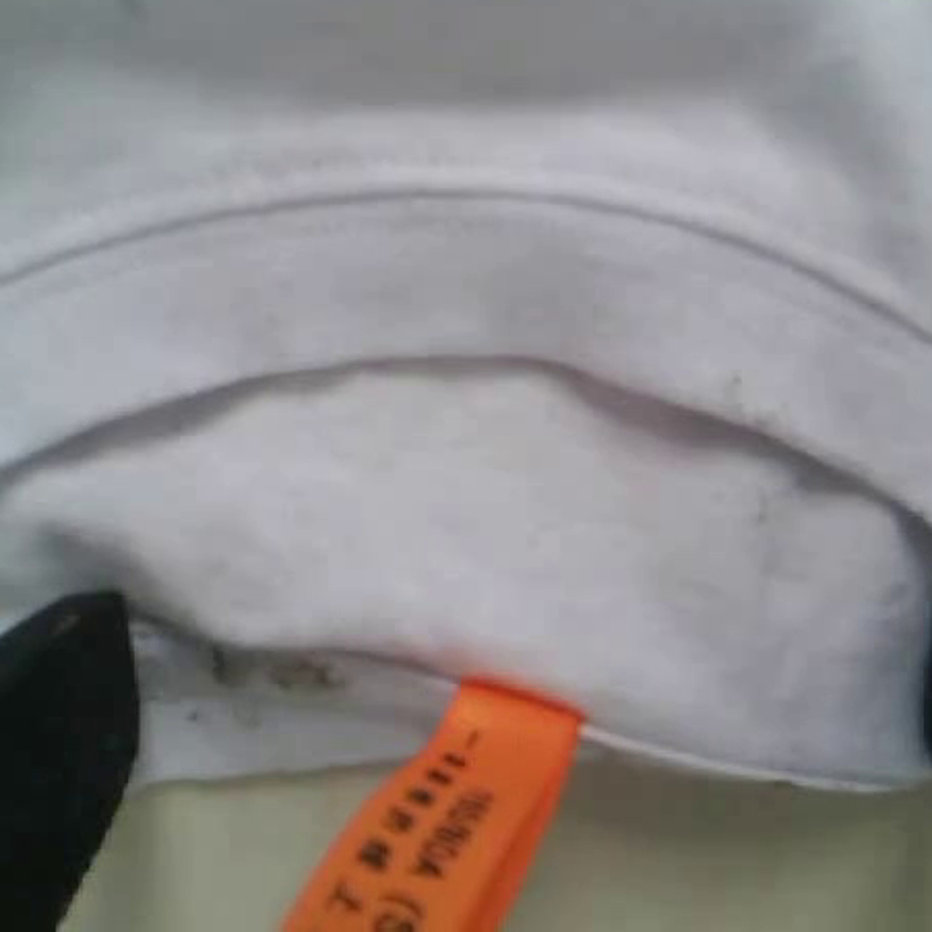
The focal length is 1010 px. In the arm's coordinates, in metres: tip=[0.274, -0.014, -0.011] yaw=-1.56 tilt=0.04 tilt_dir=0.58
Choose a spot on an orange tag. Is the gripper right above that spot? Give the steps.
Orange tag: pixel (435, 819)
Where the gripper would land: (537, 661)
Offset right in the image ≈ -0.010 m
Offset up in the image ≈ 0.001 m
Image right, in the arm's axes = (cos(yaw), sin(yaw)) = (cos(-1.56), sin(-1.56)) = (0.011, -1.000)
Image up, in the arm's axes = (-sin(yaw), cos(yaw)) = (1.000, 0.011)
Move = offset right × image right + offset up × image up = -0.010 × (0.011, -1.000) + 0.001 × (1.000, 0.011) = (0.001, 0.010) m
Target = tip + move = (0.274, -0.014) + (0.001, 0.010) = (0.275, -0.004) m
Distance to move = √(0.001² + 0.010²) = 0.010 m
Lined up (within 0.02 m)? 0.010 < 0.02, so yes
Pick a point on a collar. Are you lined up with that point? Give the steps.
Collar: pixel (488, 273)
Where the gripper would land: (537, 661)
Offset right in the image ≈ -0.006 m
Offset up in the image ≈ 0.045 m
Image right, in the arm's axes = (cos(yaw), sin(yaw)) = (cos(-1.56), sin(-1.56)) = (0.011, -1.000)
Image up, in the arm's axes = (-sin(yaw), cos(yaw)) = (1.000, 0.011)
Move = offset right × image right + offset up × image up = -0.006 × (0.011, -1.000) + 0.045 × (1.000, 0.011) = (0.045, 0.006) m
Target = tip + move = (0.274, -0.014) + (0.045, 0.006) = (0.319, -0.008) m
Distance to move = √(0.045² + 0.006²) = 0.045 m
Lined up (within 0.02 m)? 0.045 ≥ 0.02, so no
